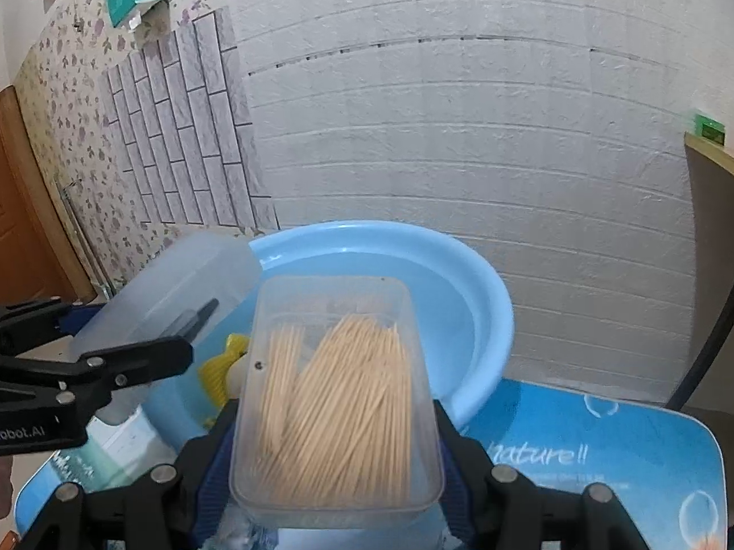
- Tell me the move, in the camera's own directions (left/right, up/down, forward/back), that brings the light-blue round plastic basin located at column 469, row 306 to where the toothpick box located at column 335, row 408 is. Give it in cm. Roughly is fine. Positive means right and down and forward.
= (-9, +4, -12)
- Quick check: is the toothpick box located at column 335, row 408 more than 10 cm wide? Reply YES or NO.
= NO.
